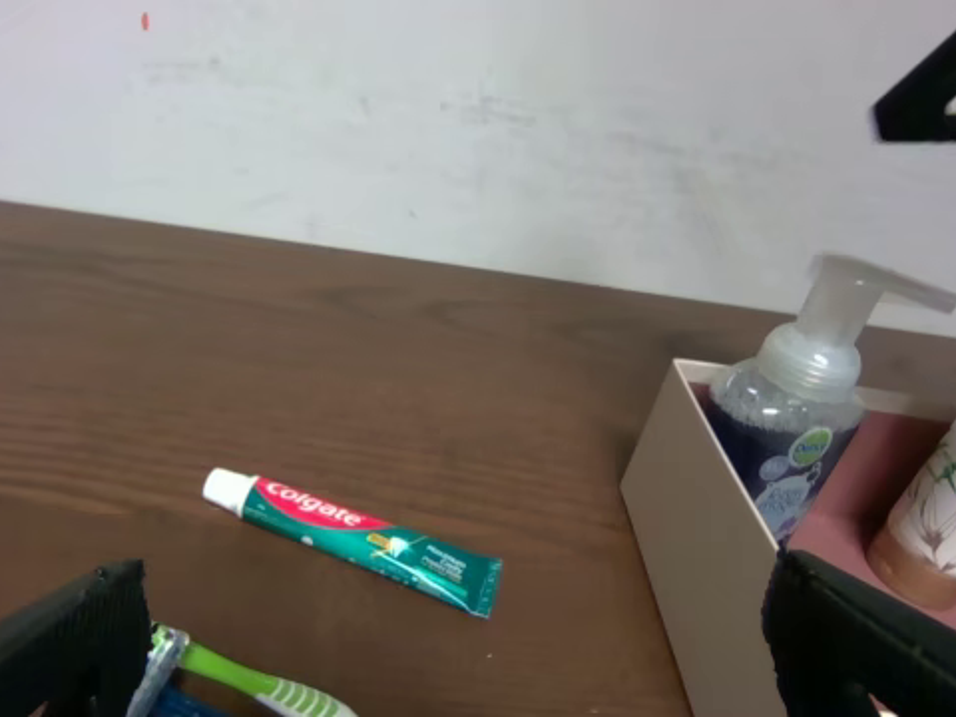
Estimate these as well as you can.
Could you work out the full three-part move from my fingertips to the green toothbrush at <247, 680>?

2.9 inches left, 5.5 inches down and 3.6 inches forward to get there.

Straight-line distance, gripper fingertips to the tube at <451, 574>?

About 8.3 inches.

Give the along-axis distance from the fingertip plane to the bottle at <783, 409>.

7.0 inches.

Say whether the arm needs to shift left or right to align with the bottle at <783, 409>.

For the bottle at <783, 409>, it's right.

